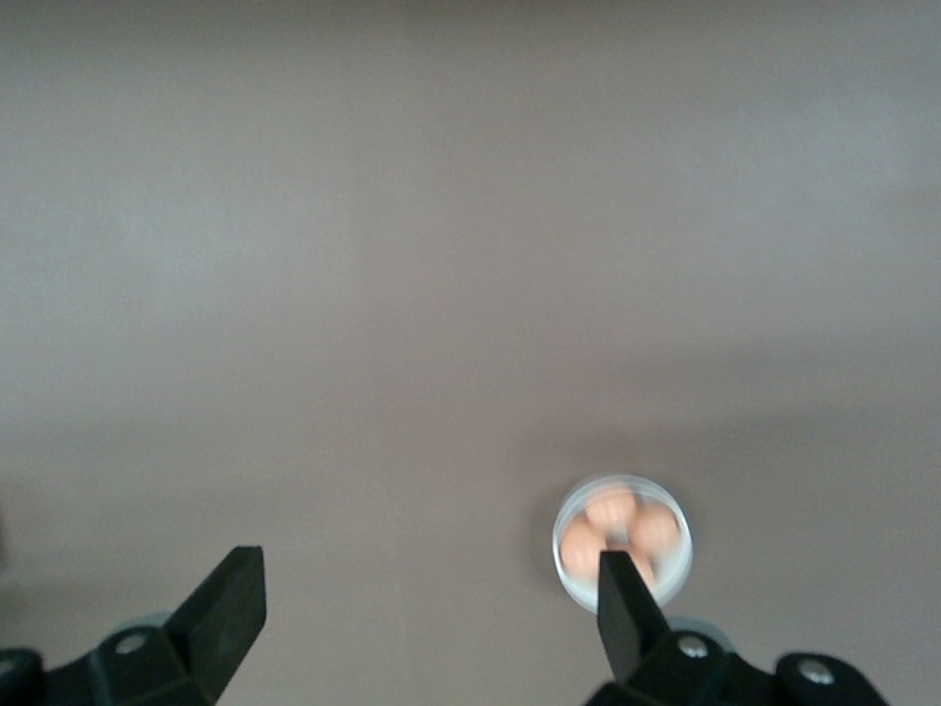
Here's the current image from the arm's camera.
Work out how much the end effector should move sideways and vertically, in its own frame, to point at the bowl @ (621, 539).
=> Right by 14.1 cm, down by 13.6 cm.
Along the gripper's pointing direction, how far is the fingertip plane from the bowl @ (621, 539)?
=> 31.1 cm.
